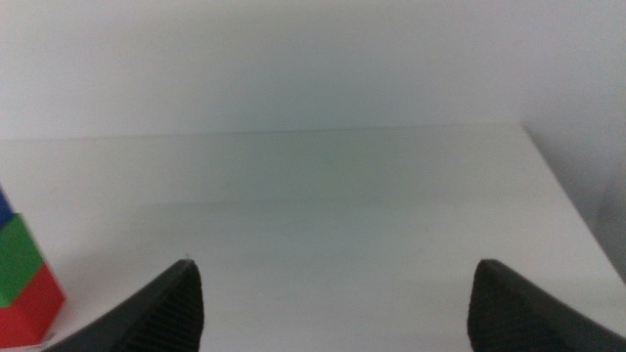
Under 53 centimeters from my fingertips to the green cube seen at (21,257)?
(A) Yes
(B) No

A

